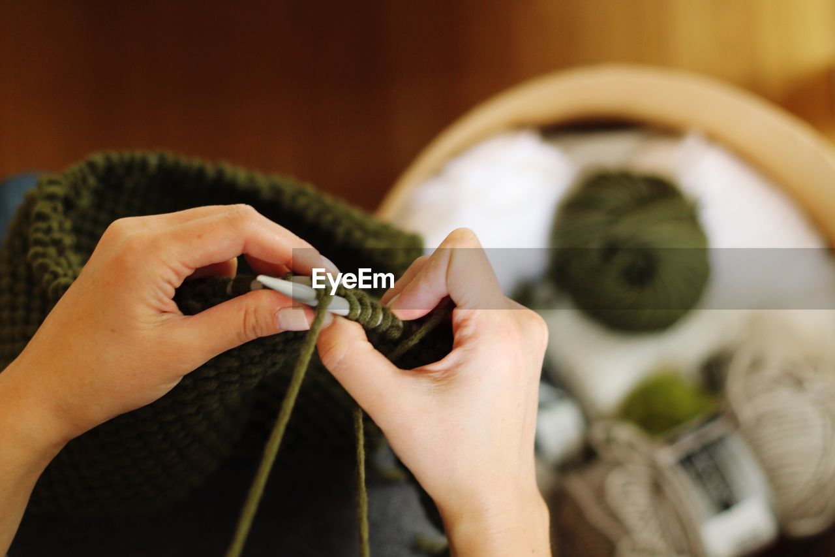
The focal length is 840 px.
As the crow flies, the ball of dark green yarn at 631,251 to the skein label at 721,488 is 0.15 m.
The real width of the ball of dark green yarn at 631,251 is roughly 0.09 m.
